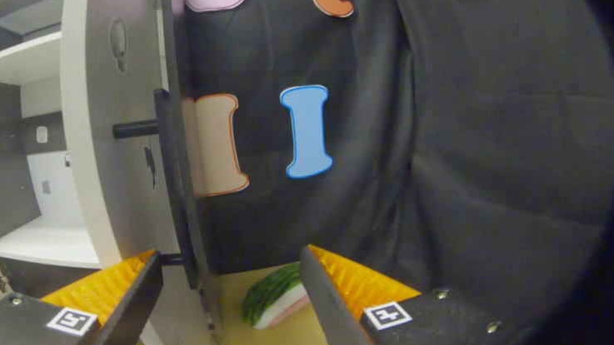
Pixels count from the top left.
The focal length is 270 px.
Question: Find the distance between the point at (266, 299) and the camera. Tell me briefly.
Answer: The camera depth at the point at (266, 299) is 55.2 cm.

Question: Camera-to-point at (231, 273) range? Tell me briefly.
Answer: The point at (231, 273) sits 76.4 cm from the camera.

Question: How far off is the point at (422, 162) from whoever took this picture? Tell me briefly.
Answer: The depth of the point at (422, 162) is 84.6 cm.

